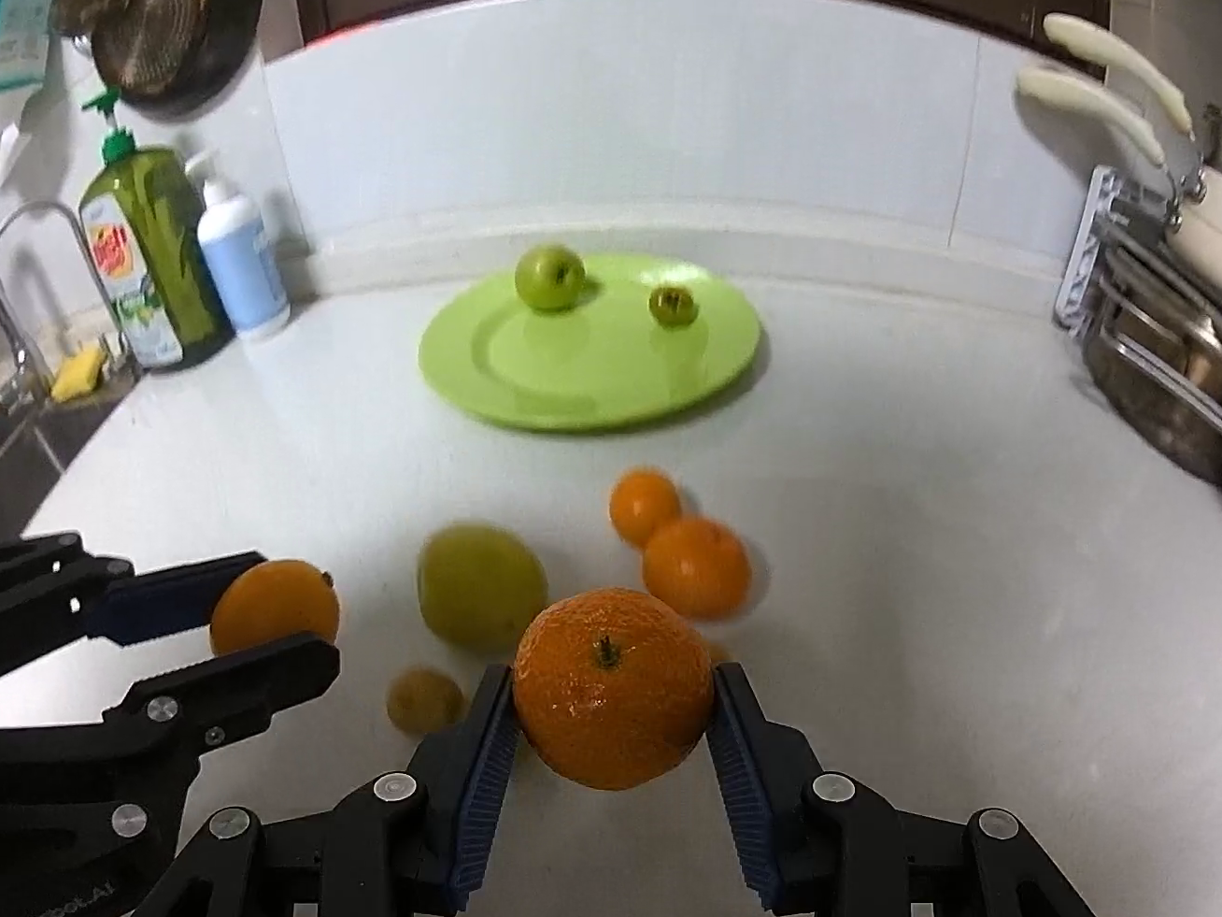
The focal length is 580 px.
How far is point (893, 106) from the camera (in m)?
0.320
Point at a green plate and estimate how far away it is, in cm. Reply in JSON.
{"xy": [594, 379], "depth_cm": 34.0}
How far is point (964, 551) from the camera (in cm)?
24.3
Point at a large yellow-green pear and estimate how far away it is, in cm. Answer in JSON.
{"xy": [477, 582], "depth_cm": 19.7}
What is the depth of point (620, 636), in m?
0.101
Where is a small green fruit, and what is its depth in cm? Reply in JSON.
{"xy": [673, 307], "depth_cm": 36.1}
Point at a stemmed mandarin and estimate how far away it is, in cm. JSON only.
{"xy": [612, 699], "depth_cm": 9.6}
